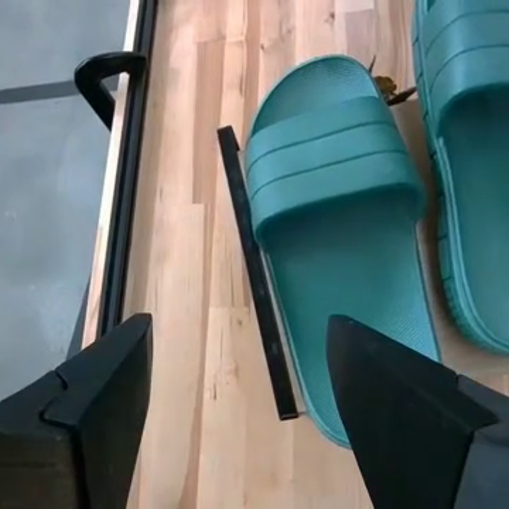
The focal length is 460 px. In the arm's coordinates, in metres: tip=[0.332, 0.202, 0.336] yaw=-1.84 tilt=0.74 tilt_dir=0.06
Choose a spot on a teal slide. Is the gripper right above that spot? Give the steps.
Teal slide: pixel (334, 181)
Where the gripper would land: (309, 387)
Error right in the image ≈ 0.026 m
Error up in the image ≈ 0.112 m
Image right, in the arm's axes = (cos(yaw), sin(yaw)) = (cos(-1.84), sin(-1.84)) = (-0.266, -0.964)
Image up, in the arm's axes = (-sin(yaw), cos(yaw)) = (0.964, -0.266)
Move = error right × image right + error up × image up = 0.026 × (-0.266, -0.964) + 0.112 × (0.964, -0.266) = (0.101, -0.055) m
New position = tip + move = (0.332, 0.202) + (0.101, -0.055) = (0.433, 0.147) m
Length of the move = √(0.101² + (-0.055)²) = 0.115 m
Lined up (within 0.02 m)? 0.115 ≥ 0.02, so no
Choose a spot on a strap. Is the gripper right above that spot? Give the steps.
Strap: pixel (327, 154)
Where the gripper would land: (309, 387)
Error right in the image ≈ 0.024 m
Error up in the image ≈ 0.132 m
Image right, in the arm's axes = (cos(yaw), sin(yaw)) = (cos(-1.84), sin(-1.84)) = (-0.266, -0.964)
Image up, in the arm's axes = (-sin(yaw), cos(yaw)) = (0.964, -0.266)
Move = error right × image right + error up × image up = 0.024 × (-0.266, -0.964) + 0.132 × (0.964, -0.266) = (0.121, -0.058) m
New position = tip + move = (0.332, 0.202) + (0.121, -0.058) = (0.453, 0.144) m
Length of the move = √(0.121² + (-0.058)²) = 0.134 m
Lined up (within 0.02 m)? 0.134 ≥ 0.02, so no
